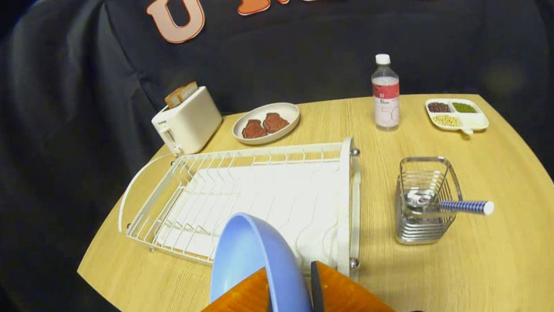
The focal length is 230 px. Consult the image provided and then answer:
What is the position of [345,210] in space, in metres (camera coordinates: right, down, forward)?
(0.071, 0.064, 0.223)

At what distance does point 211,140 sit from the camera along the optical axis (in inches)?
26.74

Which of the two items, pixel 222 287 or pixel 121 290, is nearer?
pixel 222 287

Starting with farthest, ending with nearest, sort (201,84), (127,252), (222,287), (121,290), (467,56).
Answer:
(201,84)
(467,56)
(127,252)
(121,290)
(222,287)

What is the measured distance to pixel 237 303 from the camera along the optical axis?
0.282 feet

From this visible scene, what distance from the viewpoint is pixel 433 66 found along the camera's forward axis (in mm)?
543

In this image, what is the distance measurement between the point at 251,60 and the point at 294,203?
1.974 ft

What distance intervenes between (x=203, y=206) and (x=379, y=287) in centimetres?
35.5

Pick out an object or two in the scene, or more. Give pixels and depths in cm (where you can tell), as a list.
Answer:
- table [504,260]
- oval dish [267,123]: 62.6 cm
- white toaster [188,118]: 57.7 cm
- clear bottle [385,93]
- metal wire basket [425,200]
- light blue plate [252,260]

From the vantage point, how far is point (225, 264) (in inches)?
8.64

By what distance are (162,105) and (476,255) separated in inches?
46.68

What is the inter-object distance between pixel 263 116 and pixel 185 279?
1.756ft

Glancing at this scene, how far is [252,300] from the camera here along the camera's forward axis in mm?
89

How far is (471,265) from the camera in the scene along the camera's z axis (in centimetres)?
17.7

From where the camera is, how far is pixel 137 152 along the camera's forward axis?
0.955m

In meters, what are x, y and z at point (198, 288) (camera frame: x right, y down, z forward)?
(-0.126, 0.229, 0.280)

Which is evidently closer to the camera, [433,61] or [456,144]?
[456,144]

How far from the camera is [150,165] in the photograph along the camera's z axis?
69.5cm
